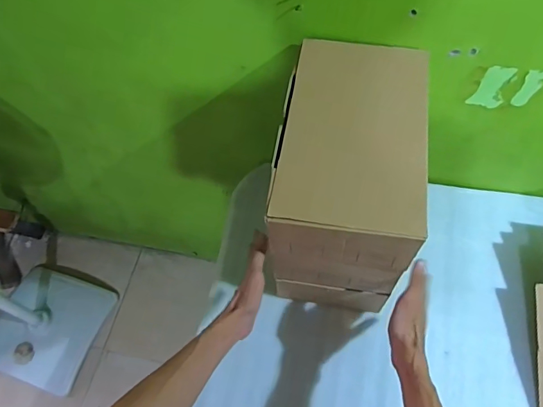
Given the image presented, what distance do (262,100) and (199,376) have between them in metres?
0.532

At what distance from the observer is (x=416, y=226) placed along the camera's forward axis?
50.8 centimetres

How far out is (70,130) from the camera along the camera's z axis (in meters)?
1.138

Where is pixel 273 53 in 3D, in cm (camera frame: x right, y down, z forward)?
(0.3, -25.4, 72.2)

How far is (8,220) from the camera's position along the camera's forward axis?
181.3 centimetres

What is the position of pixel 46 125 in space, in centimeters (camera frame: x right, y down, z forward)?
(-62.1, -21.5, 117.7)

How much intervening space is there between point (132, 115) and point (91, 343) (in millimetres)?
1024

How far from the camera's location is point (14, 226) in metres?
1.815

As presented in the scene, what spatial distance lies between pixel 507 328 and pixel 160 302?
1.267 meters

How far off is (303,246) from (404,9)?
14.27 inches

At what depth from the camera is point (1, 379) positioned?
5.054 feet

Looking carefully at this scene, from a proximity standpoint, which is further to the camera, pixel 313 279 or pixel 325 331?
pixel 325 331

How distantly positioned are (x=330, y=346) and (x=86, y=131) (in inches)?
31.81

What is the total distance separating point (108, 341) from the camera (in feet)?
5.275

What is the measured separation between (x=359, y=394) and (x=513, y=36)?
2.007ft

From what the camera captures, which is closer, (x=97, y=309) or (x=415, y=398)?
(x=415, y=398)

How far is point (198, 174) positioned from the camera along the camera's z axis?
1.101m

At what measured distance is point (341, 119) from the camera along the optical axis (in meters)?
0.567

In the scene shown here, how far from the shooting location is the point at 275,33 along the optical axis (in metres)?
0.683

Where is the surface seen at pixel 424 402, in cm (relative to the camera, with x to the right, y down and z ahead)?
(17.9, 23.3, 50.0)

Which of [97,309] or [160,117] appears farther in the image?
[97,309]

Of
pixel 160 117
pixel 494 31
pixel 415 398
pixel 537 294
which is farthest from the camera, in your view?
pixel 160 117

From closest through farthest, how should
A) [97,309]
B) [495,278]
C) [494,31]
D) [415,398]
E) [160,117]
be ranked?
[415,398] < [494,31] < [495,278] < [160,117] < [97,309]
